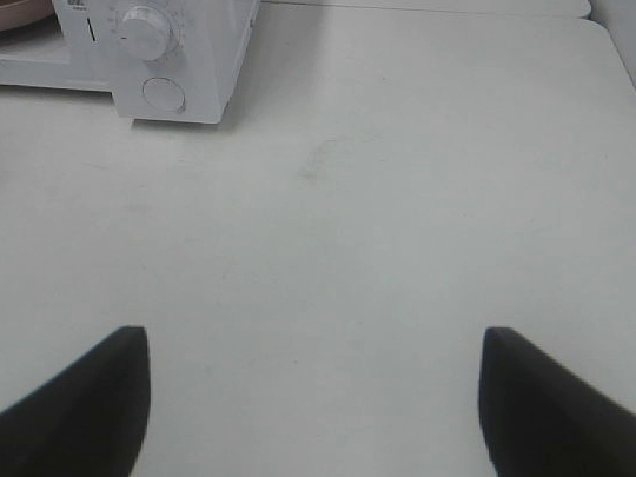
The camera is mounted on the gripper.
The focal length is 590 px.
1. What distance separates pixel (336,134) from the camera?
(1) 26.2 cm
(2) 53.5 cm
2
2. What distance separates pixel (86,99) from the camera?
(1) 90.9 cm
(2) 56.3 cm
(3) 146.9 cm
2
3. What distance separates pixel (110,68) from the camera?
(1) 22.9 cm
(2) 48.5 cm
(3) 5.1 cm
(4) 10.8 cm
2
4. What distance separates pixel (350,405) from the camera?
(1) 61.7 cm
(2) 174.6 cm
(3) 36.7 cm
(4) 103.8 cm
3
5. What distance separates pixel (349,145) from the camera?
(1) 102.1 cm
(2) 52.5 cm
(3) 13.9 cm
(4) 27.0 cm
2
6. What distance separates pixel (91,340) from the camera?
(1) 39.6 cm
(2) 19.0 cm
1
